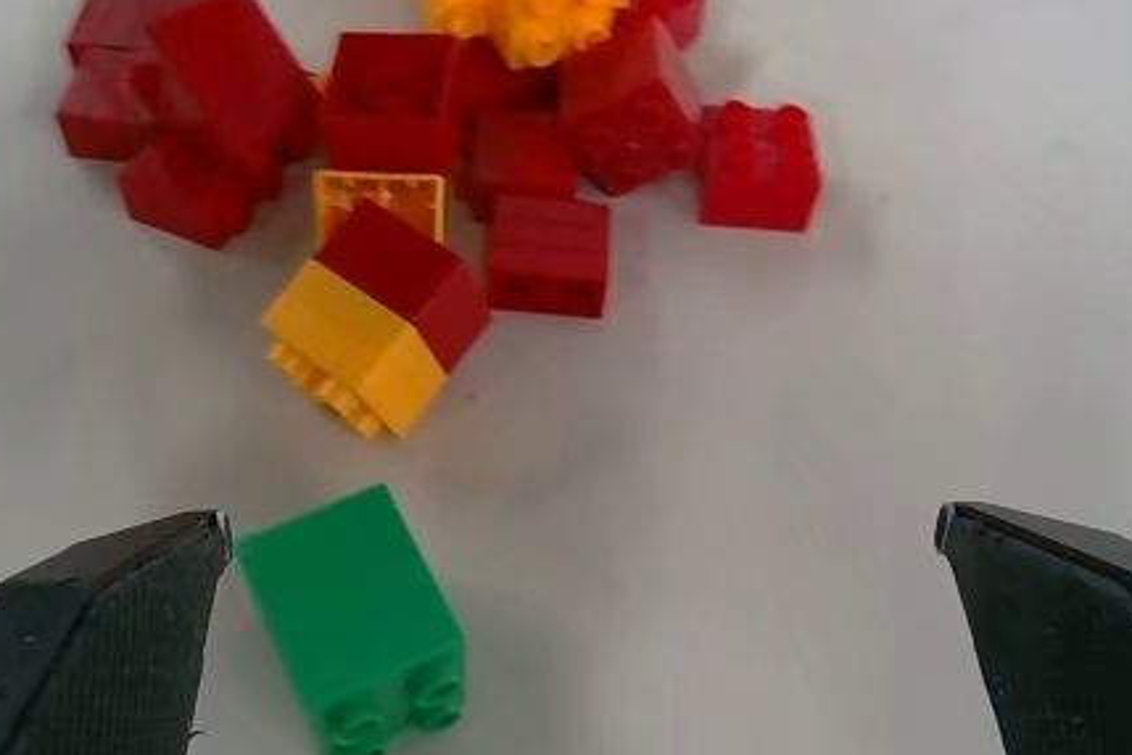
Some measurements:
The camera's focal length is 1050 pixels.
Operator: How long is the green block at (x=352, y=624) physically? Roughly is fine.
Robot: About 4 cm, I think.
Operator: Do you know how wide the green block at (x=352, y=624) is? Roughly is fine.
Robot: 3 cm, roughly.
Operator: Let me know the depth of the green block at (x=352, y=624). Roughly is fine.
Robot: Depth: 18 cm.
